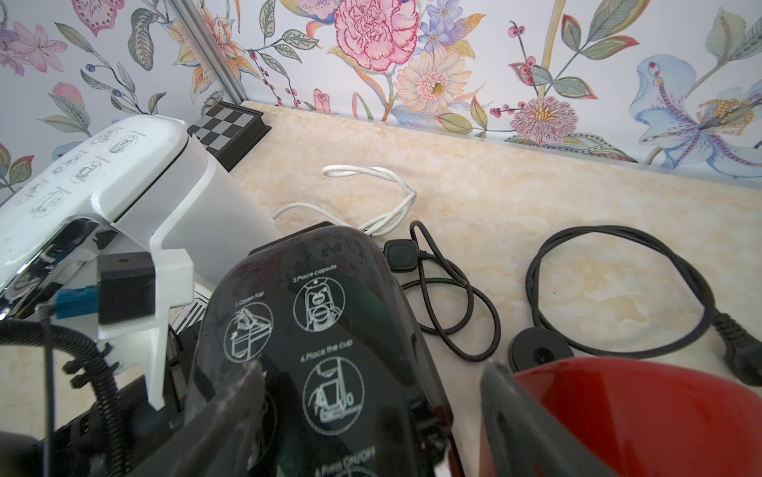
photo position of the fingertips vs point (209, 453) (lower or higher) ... Higher
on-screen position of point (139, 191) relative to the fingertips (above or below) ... Above
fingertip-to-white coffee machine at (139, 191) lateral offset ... Left: 7 inches
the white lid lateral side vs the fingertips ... Left
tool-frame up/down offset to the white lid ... Up: 1 inch
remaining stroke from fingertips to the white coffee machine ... 5 inches
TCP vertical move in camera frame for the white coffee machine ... Up
